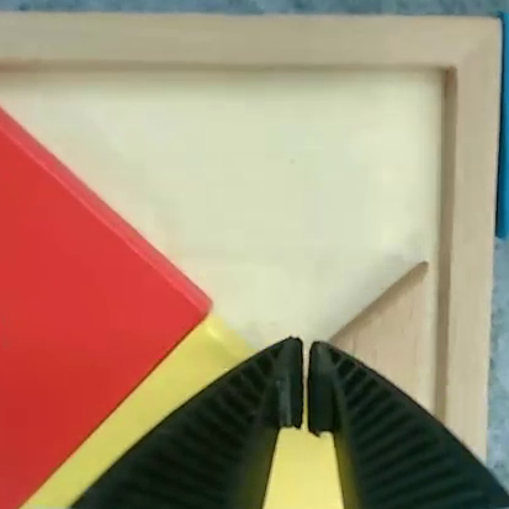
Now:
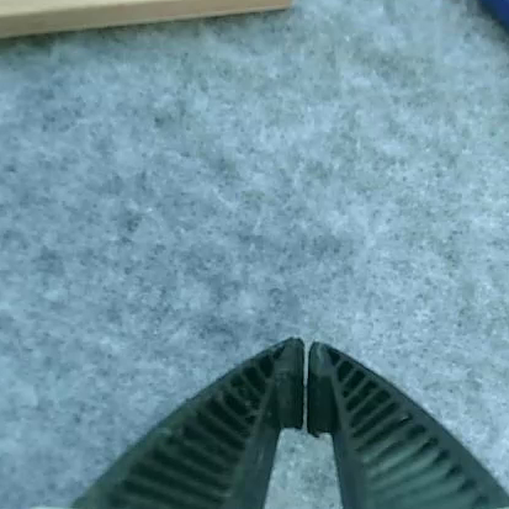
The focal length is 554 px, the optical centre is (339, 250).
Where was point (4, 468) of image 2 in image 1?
out of view
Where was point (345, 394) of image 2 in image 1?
on the gripper
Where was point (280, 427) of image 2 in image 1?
on the gripper
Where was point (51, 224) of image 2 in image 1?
out of view
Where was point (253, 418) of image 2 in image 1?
on the gripper
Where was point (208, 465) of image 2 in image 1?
on the gripper
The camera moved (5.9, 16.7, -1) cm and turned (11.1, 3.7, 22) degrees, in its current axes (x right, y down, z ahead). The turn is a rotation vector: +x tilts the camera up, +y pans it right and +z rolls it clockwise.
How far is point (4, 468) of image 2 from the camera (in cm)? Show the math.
In image 1: out of view, so can't triangulate
Depth: about 12.0 cm
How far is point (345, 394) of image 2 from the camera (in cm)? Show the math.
In image 1: it moves with the camera, so can't triangulate
Depth: about 10.9 cm
